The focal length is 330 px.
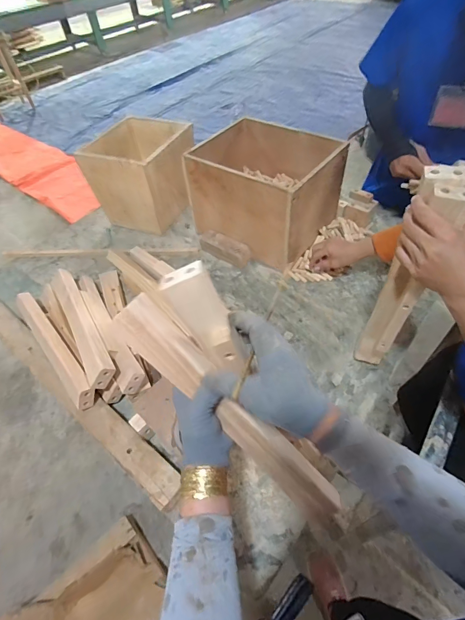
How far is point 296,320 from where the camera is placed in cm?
78.7

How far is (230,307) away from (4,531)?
3.904 feet

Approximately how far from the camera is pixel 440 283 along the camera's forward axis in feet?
1.366

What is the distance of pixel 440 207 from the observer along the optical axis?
15.44 inches

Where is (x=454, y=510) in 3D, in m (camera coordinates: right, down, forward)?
(0.193, 0.174, 0.291)

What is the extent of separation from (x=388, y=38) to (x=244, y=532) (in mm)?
1147

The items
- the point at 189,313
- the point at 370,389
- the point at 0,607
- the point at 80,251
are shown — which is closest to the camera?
the point at 189,313

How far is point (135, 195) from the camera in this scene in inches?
37.44

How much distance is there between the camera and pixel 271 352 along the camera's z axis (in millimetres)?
340

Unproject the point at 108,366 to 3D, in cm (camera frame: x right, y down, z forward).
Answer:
(-22.6, 10.4, 61.2)

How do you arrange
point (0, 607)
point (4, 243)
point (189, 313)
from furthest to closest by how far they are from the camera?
point (4, 243), point (0, 607), point (189, 313)

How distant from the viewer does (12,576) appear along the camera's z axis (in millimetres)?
1152

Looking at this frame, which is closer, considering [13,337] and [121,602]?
[13,337]

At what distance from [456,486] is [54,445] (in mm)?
1555

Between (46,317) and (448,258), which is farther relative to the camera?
(46,317)

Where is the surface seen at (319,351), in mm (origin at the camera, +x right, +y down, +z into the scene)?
(187, 89, 718)

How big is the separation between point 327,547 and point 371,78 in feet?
4.784

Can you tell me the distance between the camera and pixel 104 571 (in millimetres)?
1038

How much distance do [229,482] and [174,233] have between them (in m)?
0.717

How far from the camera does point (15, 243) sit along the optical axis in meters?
2.424

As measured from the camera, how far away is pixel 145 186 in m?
0.883

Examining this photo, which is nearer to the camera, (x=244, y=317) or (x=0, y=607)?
(x=244, y=317)

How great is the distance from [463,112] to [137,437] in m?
0.980
